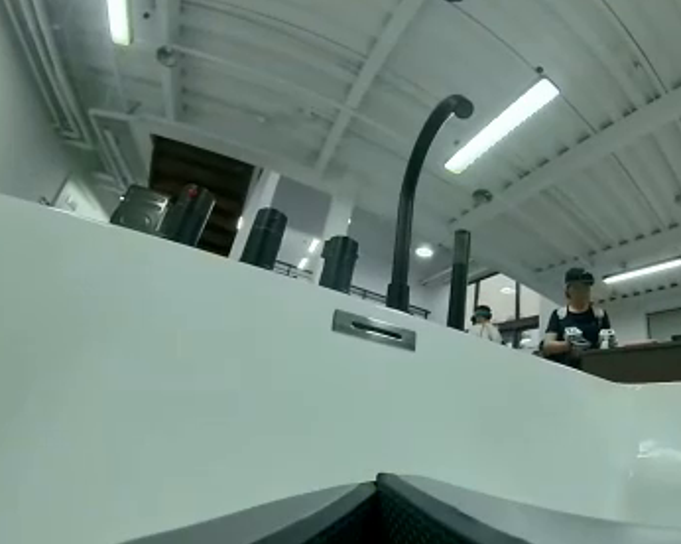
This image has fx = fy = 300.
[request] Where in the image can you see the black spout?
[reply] 404,227
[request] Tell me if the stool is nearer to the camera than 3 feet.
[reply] No stool in view, so I can't say.
